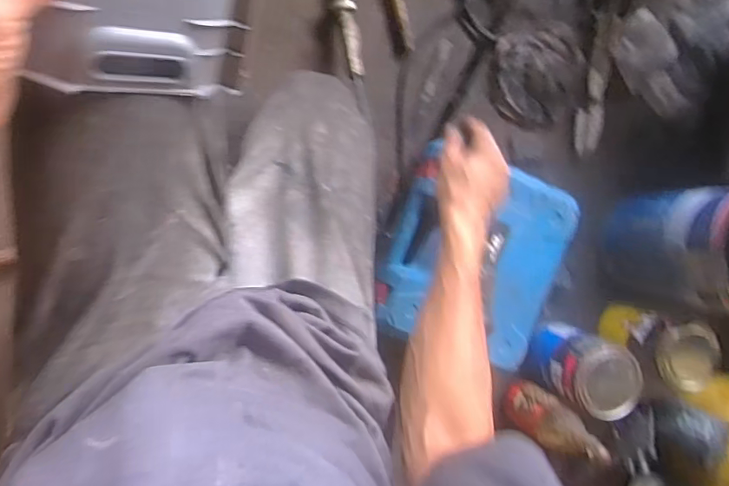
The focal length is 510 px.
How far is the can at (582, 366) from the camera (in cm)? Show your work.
Edges: (529, 341), (641, 397)
Actual span ≈ 18.6 cm
Span in pixels = √((641 - 529)² + (397 - 341)²) = 125 px
Distance from the camera = focal length · actual span / span in pixels = 510 · 18.6 / 125 = 75.9 cm
